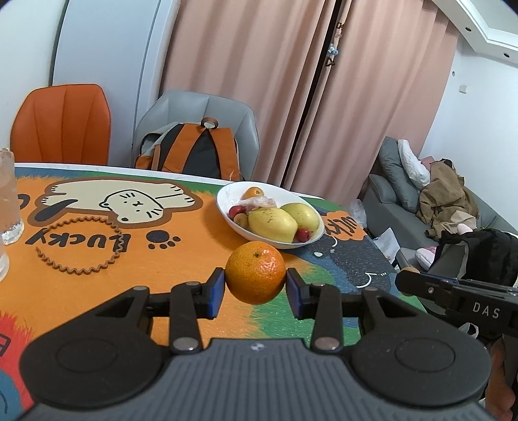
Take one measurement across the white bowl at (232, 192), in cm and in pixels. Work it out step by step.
Physical size ≈ 19.9 cm
Edges: (216, 199), (324, 231)
Size in pixels = √((324 − 216)² + (231 − 199)²) = 113 px
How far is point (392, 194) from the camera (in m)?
1.867
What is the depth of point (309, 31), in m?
1.211
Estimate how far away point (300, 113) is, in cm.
153.4
